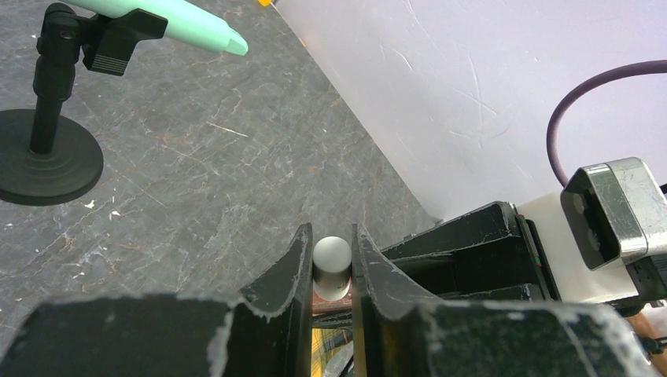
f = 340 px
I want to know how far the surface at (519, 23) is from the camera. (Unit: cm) About 64.5 cm.
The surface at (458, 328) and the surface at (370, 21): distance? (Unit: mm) About 856 mm apart.
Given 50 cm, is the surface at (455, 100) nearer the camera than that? no
